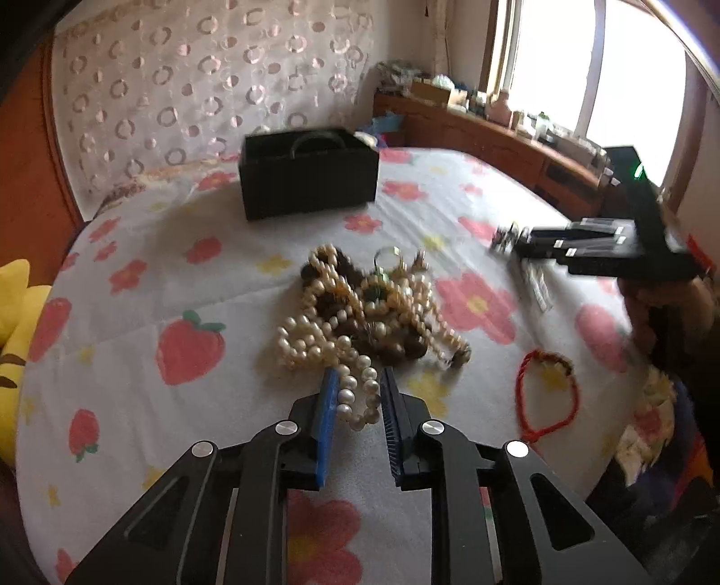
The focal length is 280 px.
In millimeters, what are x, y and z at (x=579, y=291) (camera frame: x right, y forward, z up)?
(221, 214, 15)

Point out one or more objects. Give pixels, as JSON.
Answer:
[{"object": "yellow soft toy", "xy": [14, 324]}, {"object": "red cord bracelet", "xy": [547, 396]}]

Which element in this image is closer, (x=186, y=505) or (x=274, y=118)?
(x=186, y=505)

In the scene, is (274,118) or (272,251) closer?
(272,251)

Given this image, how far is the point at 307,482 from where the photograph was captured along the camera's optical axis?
0.063 metres

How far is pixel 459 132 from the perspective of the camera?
4.431 ft

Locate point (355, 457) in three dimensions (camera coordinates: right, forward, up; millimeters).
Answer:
(-2, 115, -70)

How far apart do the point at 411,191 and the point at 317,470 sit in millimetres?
309

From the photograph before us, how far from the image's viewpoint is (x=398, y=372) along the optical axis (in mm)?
148

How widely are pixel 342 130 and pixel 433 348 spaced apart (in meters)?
0.292

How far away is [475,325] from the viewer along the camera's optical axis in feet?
0.572

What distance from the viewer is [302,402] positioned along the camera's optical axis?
0.092 meters

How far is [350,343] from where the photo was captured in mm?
146

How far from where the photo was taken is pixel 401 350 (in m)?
0.146

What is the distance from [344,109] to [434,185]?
2034 mm

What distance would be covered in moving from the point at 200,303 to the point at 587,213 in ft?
4.687

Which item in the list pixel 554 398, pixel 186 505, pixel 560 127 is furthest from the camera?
pixel 560 127

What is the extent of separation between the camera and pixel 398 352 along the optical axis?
145mm
